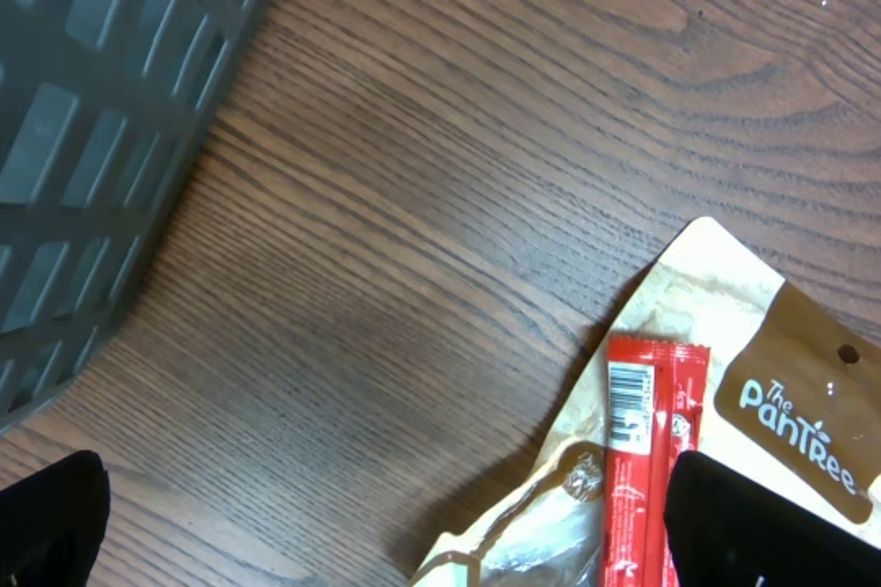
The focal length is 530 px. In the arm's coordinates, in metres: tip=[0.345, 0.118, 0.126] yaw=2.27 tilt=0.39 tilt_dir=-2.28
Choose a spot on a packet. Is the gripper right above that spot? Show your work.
Packet: pixel (798, 421)
Going straight down, the gripper lands at: (398, 353)
Gap right in the picture: about 0.152 m
Gap up in the picture: about -0.020 m
Picture right, in the arm's axes = (cos(yaw), sin(yaw)) = (cos(2.27), sin(2.27)) = (-0.644, 0.765)
Picture up, in the arm's axes = (-sin(yaw), cos(yaw)) = (-0.765, -0.644)
Move = gap right * picture right + gap up * picture up = 0.152 * (-0.644, 0.765) + (-0.020) * (-0.765, -0.644) = (-0.083, 0.129) m
Target = tip + move = (0.345, 0.118) + (-0.083, 0.129) = (0.262, 0.247) m
Distance to move = sqrt((-0.083)^2 + 0.129^2) = 0.153 m
Lined up (within 0.02 m)? 0.153 >= 0.02, so no
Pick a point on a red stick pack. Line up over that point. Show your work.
Red stick pack: pixel (658, 369)
Going straight down, the gripper lands at: (398, 353)
Gap right in the picture: about 0.096 m
Gap up in the picture: about 0.000 m
Picture right, in the arm's axes = (cos(yaw), sin(yaw)) = (cos(2.27), sin(2.27)) = (-0.644, 0.765)
Picture up, in the arm's axes = (-sin(yaw), cos(yaw)) = (-0.765, -0.644)
Move = gap right * picture right + gap up * picture up = 0.096 * (-0.644, 0.765) + 0.000 * (-0.765, -0.644) = (-0.062, 0.073) m
Target = tip + move = (0.345, 0.118) + (-0.062, 0.073) = (0.283, 0.191) m
Distance to move = sqrt((-0.062)^2 + 0.073^2) = 0.096 m
Lined up already (within 0.02 m)? 0.096 >= 0.02, so no
